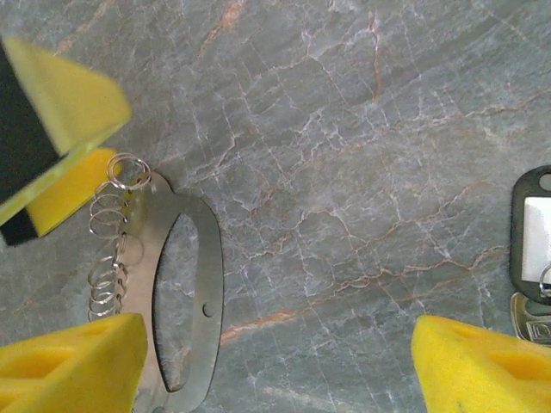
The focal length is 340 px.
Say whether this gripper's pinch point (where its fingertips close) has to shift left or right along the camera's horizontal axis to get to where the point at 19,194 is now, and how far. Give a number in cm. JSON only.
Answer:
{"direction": "left", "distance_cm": 7.7}

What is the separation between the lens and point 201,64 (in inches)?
7.82

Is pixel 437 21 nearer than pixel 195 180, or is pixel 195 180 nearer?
pixel 437 21

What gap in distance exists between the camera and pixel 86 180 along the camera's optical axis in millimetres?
190

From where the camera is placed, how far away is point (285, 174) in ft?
0.55

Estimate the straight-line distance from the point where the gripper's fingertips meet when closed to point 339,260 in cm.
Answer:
6.6

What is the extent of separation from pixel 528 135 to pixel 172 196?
0.18 meters

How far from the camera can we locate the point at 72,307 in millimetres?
243

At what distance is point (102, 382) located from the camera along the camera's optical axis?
2.84 inches

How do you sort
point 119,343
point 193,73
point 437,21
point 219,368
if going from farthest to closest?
point 193,73
point 219,368
point 437,21
point 119,343

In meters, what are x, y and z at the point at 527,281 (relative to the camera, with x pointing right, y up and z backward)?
(0.087, -0.028, -0.117)

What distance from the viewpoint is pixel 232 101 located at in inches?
7.33

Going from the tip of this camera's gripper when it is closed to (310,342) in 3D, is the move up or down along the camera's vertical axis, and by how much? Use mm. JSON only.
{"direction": "down", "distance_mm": 30}

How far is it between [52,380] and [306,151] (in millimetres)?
131

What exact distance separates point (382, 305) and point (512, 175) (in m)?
0.07

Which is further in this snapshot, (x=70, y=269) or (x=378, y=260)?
(x=70, y=269)

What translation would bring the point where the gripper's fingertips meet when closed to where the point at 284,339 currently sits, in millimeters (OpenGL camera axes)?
(2, -31, -70)

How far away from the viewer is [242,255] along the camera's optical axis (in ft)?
0.58

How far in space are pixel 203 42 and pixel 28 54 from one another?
0.12 meters

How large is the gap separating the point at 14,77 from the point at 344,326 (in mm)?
149

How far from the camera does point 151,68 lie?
0.22 metres

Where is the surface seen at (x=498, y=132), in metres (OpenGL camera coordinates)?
(0.084, 0.027, -0.127)

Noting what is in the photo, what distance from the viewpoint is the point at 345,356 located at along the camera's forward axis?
0.15 m

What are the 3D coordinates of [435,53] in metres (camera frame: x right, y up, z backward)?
(0.065, 0.063, -0.139)

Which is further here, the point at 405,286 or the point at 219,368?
the point at 219,368

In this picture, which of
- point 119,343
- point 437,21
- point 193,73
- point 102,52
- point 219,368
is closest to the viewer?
point 119,343

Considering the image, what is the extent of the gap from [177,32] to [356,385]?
22.0 cm
